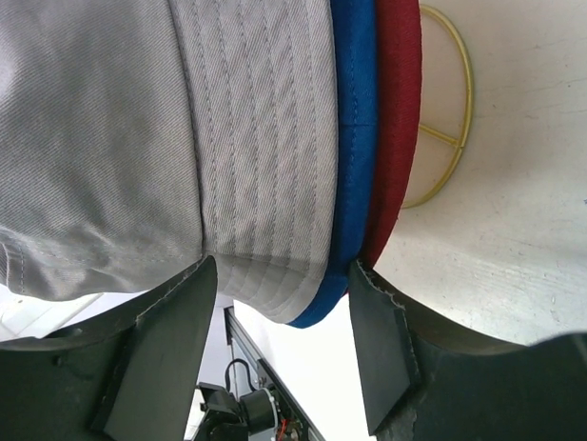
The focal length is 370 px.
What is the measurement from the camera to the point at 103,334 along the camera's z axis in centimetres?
7.3

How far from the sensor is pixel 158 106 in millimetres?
117

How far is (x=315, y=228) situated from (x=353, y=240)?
0.015 meters

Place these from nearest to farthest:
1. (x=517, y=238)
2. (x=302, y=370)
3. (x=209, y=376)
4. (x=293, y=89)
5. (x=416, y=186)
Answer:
(x=293, y=89), (x=517, y=238), (x=416, y=186), (x=302, y=370), (x=209, y=376)

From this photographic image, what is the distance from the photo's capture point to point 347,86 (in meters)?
0.113

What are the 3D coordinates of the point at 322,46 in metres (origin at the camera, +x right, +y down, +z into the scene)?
(0.008, -0.050, 0.108)

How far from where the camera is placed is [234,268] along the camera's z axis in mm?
150

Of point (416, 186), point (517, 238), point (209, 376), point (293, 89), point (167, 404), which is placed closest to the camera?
point (167, 404)

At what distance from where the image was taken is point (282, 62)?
11.2 cm

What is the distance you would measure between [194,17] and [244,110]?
0.030 m

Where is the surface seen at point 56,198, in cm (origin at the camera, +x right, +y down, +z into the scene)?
(-7.3, -0.7, 11.5)

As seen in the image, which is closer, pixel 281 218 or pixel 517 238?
pixel 281 218

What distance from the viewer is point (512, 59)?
0.196m

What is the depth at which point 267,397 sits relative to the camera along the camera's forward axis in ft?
1.989

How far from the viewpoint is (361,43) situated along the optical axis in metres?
0.108

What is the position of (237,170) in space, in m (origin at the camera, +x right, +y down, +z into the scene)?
(-0.019, -0.016, 0.124)

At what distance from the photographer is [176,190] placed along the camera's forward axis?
0.409 feet

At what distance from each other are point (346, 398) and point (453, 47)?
1.172 feet

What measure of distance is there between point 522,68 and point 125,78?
19.1cm

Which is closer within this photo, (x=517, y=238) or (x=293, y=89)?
(x=293, y=89)

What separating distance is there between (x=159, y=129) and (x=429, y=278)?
222 millimetres

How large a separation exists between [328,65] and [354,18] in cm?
1.4
